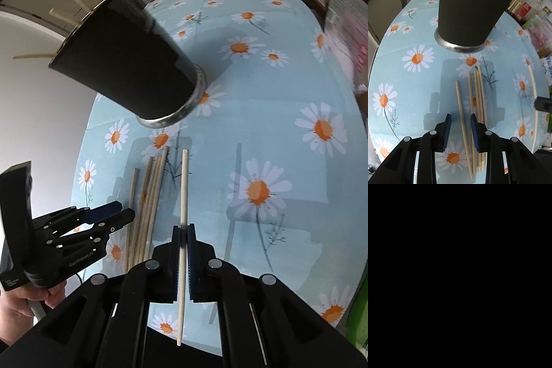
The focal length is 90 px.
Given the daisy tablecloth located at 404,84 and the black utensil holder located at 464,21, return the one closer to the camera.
The black utensil holder.
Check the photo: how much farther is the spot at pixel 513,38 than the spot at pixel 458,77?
0.065 metres.
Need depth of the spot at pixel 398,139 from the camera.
0.103 metres.
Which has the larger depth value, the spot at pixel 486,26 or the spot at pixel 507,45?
The spot at pixel 507,45.
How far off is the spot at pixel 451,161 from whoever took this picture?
0.112 metres.
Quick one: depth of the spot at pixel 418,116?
0.120 metres.
